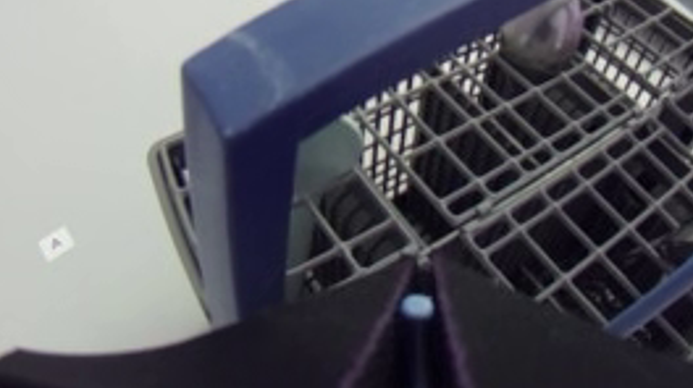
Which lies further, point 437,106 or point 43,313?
point 43,313

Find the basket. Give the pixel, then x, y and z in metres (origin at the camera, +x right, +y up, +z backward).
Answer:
(276, 203), at (-0.009, -0.001, -0.081)

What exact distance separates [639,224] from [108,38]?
356 mm

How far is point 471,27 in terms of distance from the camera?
77mm

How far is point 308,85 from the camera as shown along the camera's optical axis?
0.233ft

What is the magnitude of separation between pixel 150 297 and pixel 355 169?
0.523ft

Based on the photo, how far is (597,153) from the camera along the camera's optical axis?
17.7cm

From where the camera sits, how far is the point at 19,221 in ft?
0.980

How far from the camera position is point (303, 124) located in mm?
74

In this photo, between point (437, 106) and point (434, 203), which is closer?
point (434, 203)

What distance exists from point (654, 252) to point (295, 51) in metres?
0.135

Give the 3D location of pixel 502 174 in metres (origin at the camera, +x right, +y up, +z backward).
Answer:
(0.047, 0.006, -0.174)

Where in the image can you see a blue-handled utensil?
(410, 315)

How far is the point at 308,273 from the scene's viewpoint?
0.155 meters

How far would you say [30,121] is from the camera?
1.114 feet

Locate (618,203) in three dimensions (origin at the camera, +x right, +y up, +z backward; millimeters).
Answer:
(86, -4, -175)

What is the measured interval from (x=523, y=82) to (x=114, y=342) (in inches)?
8.51

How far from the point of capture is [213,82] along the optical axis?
7.4 cm

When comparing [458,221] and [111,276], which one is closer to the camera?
[458,221]
